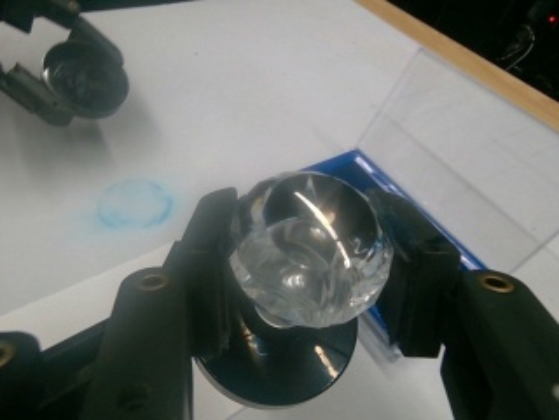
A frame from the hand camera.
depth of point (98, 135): 294 mm
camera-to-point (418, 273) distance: 76 mm
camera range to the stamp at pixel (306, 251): 82 mm
